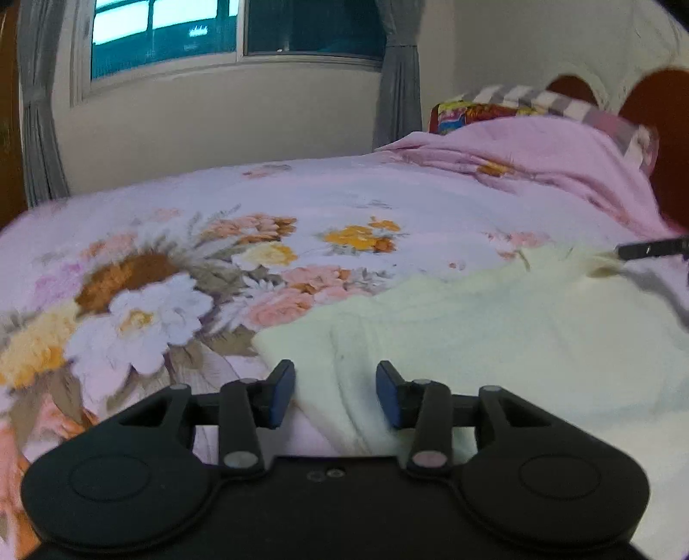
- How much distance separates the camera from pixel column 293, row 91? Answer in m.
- approx. 1.286 metres
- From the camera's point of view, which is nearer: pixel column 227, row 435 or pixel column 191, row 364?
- pixel column 227, row 435
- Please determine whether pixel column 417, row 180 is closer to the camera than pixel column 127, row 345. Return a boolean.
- false
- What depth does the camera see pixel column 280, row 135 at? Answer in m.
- approx. 1.373 metres
